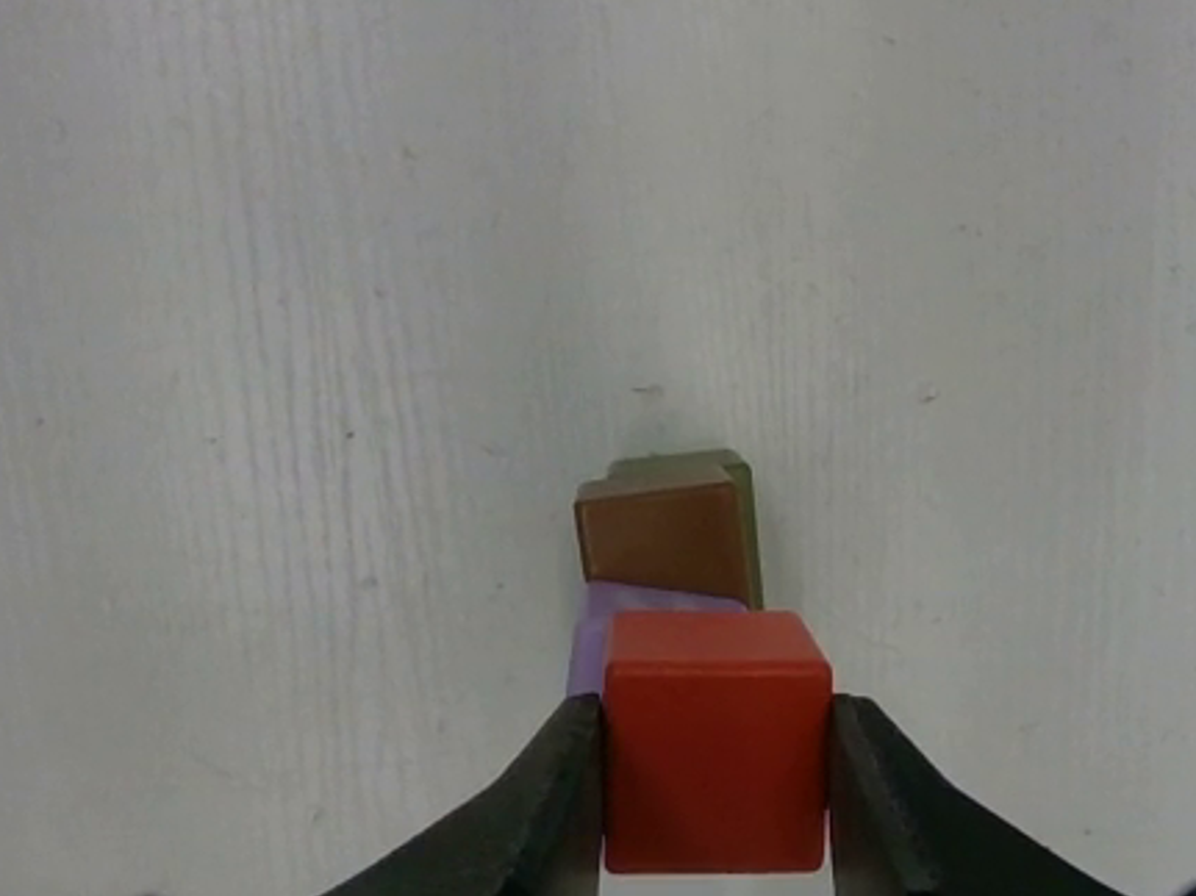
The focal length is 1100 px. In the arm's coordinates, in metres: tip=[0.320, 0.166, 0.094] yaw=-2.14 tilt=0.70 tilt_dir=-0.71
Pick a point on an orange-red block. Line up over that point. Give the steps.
Orange-red block: pixel (717, 700)
Going straight down, the gripper lands at: (725, 695)
Gap right in the image ≈ -0.002 m
Gap up in the image ≈ 0.003 m
Image right, in the arm's axes = (cos(yaw), sin(yaw)) = (cos(-2.14), sin(-2.14)) = (-0.539, -0.842)
Image up, in the arm's axes = (-sin(yaw), cos(yaw)) = (0.842, -0.539)
Move = gap right × image right + gap up × image up = -0.002 × (-0.539, -0.842) + 0.003 × (0.842, -0.539) = (0.004, 0.000) m
Target = tip + move = (0.320, 0.166) + (0.004, 0.000) = (0.324, 0.166) m
Length of the move = √(0.004² + 0.000²) = 0.004 m
Lined up already (within 0.02 m)? 0.004 < 0.02, so yes
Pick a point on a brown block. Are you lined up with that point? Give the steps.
Brown block: pixel (661, 531)
Going straight down, the gripper lands at: (725, 695)
Gap right in the image ≈ -0.006 m
Gap up in the image ≈ 0.014 m
Image right, in the arm's axes = (cos(yaw), sin(yaw)) = (cos(-2.14), sin(-2.14)) = (-0.539, -0.842)
Image up, in the arm's axes = (-sin(yaw), cos(yaw)) = (0.842, -0.539)
Move = gap right × image right + gap up × image up = -0.006 × (-0.539, -0.842) + 0.014 × (0.842, -0.539) = (0.015, -0.002) m
Target = tip + move = (0.320, 0.166) + (0.015, -0.002) = (0.335, 0.164) m
Length of the move = √(0.015² + (-0.002)²) = 0.015 m
Lined up (within 0.02 m)? 0.015 < 0.02, so yes
